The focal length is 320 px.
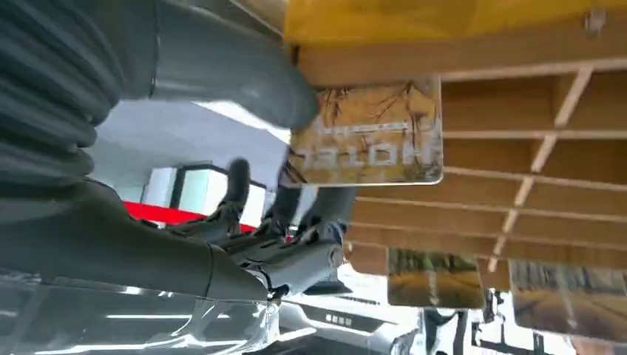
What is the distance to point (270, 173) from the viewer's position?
360.7 cm

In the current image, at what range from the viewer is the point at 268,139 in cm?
256.2

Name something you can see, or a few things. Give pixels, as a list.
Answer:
- card printed HOTEL [369,133]
- rack [517,111]
